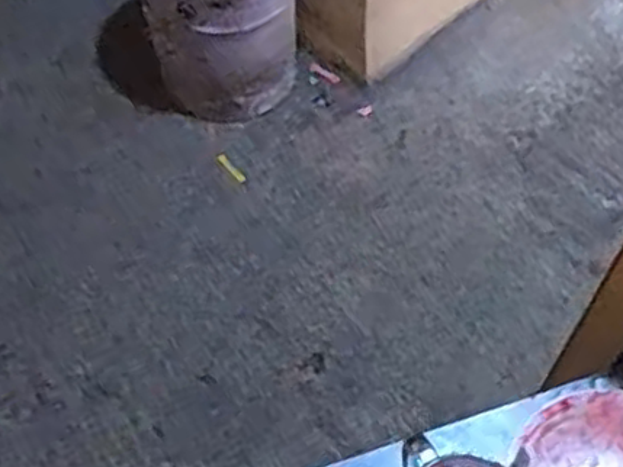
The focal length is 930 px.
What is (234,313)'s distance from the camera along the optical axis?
1.68 m

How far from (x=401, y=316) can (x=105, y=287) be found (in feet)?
1.78

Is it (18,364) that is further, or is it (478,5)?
(478,5)

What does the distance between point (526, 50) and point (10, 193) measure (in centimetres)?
107.9

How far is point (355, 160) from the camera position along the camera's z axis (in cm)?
181.1

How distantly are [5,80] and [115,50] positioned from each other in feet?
0.81

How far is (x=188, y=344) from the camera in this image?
1.64m

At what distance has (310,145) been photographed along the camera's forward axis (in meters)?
1.83

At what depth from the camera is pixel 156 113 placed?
74.07 inches

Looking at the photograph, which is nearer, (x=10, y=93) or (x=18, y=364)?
(x=18, y=364)

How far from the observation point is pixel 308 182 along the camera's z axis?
1796mm

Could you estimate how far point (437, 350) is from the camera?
1.57 m

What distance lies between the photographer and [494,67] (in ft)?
6.20

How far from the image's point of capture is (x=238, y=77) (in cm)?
176.9

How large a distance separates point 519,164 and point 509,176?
36 mm

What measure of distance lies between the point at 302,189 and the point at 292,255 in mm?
141

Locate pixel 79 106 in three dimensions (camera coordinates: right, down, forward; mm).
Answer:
(-462, -254, 1891)

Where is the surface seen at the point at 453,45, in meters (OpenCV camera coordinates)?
(0.295, -0.390, 1.913)

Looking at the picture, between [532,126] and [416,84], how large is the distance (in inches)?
9.76

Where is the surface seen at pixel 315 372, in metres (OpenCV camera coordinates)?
(0.008, 0.236, 1.587)

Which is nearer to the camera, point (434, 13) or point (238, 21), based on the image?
point (238, 21)
